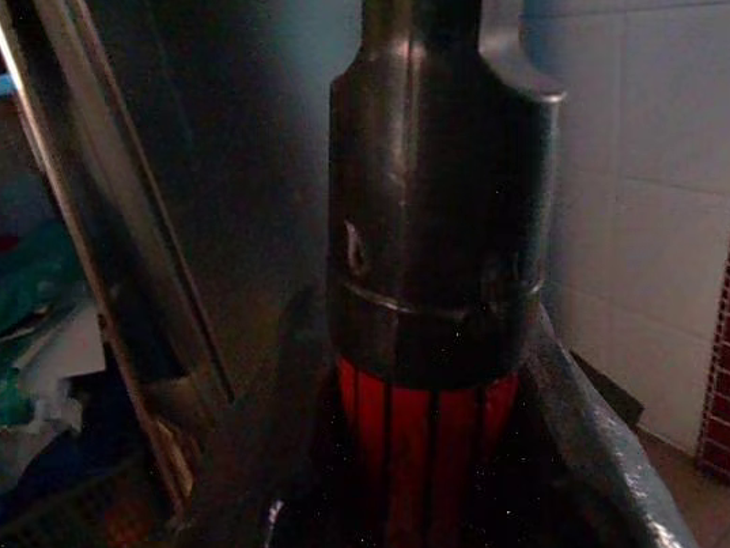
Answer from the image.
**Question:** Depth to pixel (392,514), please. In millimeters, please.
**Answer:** 67 millimeters

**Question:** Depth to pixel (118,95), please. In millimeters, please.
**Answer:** 526 millimeters

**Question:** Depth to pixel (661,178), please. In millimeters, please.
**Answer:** 755 millimeters

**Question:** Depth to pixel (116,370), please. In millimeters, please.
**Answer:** 817 millimeters

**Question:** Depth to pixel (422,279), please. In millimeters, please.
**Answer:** 55 millimeters

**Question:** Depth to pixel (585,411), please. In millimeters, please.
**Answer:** 61 millimeters

